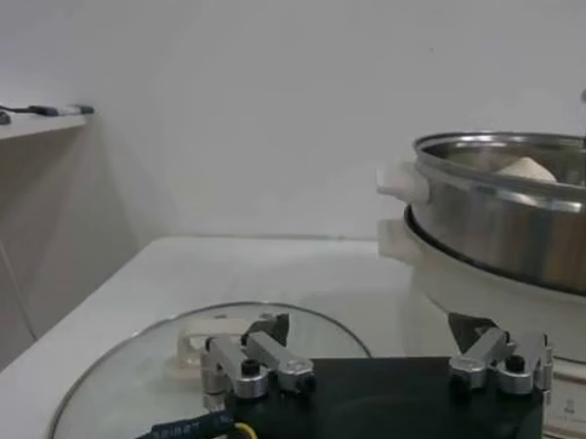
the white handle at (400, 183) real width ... 45 mm.
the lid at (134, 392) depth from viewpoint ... 368 mm.
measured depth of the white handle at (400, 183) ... 351 mm.
